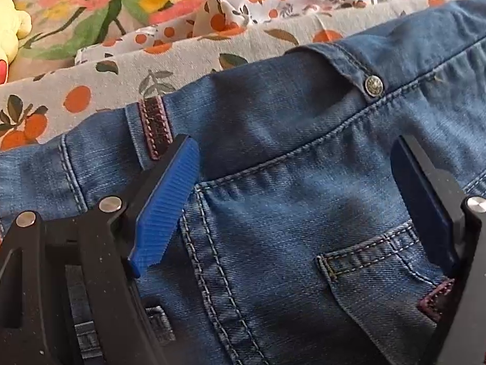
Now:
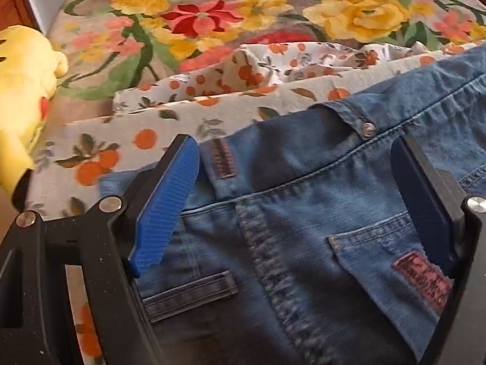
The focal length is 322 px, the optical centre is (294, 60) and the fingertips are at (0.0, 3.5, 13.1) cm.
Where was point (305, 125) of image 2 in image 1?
[282, 79]
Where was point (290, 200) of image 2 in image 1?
[257, 194]
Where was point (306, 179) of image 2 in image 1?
[281, 161]
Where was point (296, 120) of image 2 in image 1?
[269, 71]
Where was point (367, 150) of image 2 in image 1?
[372, 117]
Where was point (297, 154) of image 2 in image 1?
[268, 122]
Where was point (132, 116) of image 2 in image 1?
[66, 71]
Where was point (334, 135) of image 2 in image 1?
[324, 94]
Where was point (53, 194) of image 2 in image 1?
out of view
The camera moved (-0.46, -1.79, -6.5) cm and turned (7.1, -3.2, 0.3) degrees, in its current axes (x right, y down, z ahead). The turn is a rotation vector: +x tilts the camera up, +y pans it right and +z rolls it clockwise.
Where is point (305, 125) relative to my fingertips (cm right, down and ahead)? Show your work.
Match in image 1: (282, 79)
Lens distortion: too large to triangulate
Estimated depth ≈ 19.6 cm
Right of the camera = (x − centre x) × depth / focal length = (305 − 294) × 19.6 / 322 = 0.7 cm
Down from the camera = (y − centre y) × depth / focal length = (125 − 60) × 19.6 / 322 = 4.0 cm
From the fingertips = (right, down, depth) − fingertips = (0.7, 4.0, 19.6) − (0.0, 3.5, 13.1) = (0.7, 0.5, 6.5) cm
Is that point where the fingertips would close? no
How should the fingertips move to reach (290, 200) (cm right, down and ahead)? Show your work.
Match in image 1: (257, 194)
Lens distortion: too large to triangulate
Estimated depth ≈ 15.6 cm
Right of the camera ≈ -0.2 cm
Down from the camera ≈ 7.3 cm
From the fingertips = (right, down, depth) − fingertips = (-0.2, 7.3, 15.6) − (0.0, 3.5, 13.1) = (-0.2, 3.8, 2.5) cm
Is that point where the fingertips would close? no
